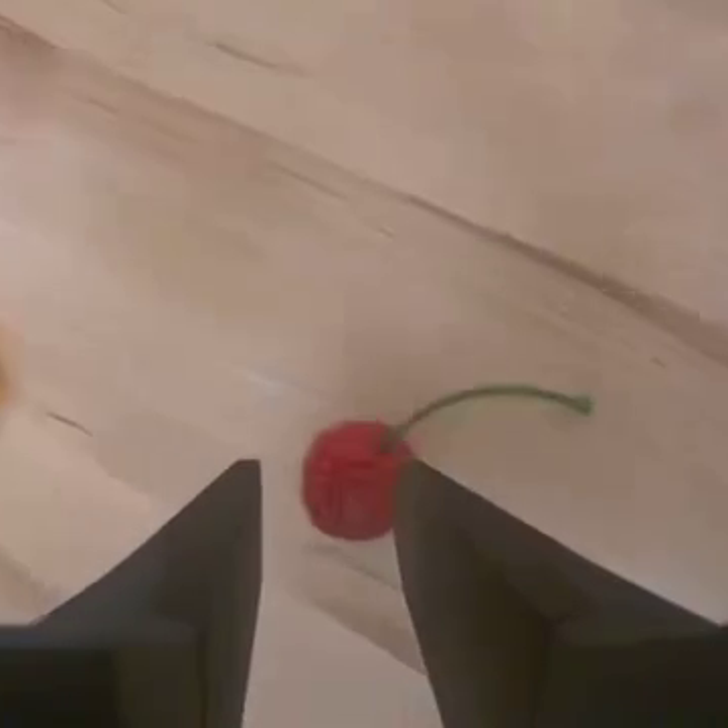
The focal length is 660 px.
Measured sideways from the fingers, the position of the red cherry at (356,456) is 0.007 m to the right.
The axial distance from the jaws to the red cherry at (356,456) is 0.027 m.
